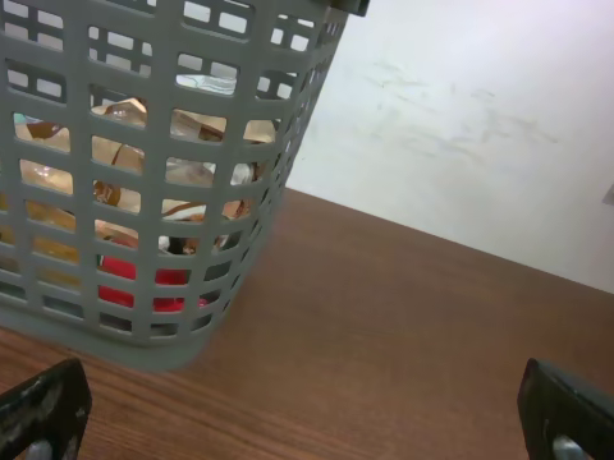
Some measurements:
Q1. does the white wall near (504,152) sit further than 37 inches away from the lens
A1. No

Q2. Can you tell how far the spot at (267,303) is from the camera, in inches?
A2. 15.4 inches

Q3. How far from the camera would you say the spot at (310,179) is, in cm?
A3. 62.5 centimetres

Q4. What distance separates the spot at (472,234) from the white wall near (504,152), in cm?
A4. 12.9 centimetres

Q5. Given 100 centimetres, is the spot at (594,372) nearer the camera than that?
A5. Yes

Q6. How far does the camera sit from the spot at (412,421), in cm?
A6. 31.7 centimetres

